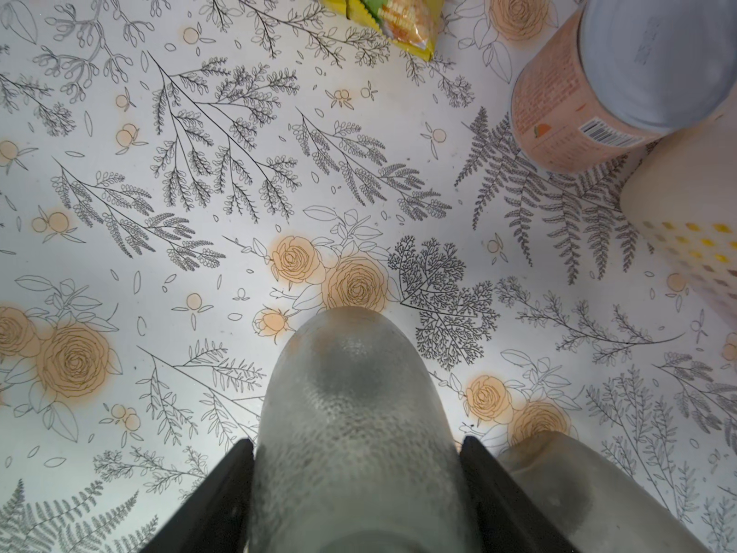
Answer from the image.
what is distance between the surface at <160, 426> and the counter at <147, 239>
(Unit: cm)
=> About 10.6 centimetres, straight-line.
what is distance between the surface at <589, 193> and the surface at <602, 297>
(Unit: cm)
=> About 6.4 centimetres, straight-line.
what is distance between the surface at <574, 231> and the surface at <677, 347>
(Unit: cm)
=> About 10.1 centimetres, straight-line.
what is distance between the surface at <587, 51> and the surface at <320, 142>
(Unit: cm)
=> About 13.6 centimetres, straight-line.
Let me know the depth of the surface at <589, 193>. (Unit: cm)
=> Looks like 20.8 centimetres.
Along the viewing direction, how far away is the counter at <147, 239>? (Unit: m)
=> Somewhere near 0.179 metres.
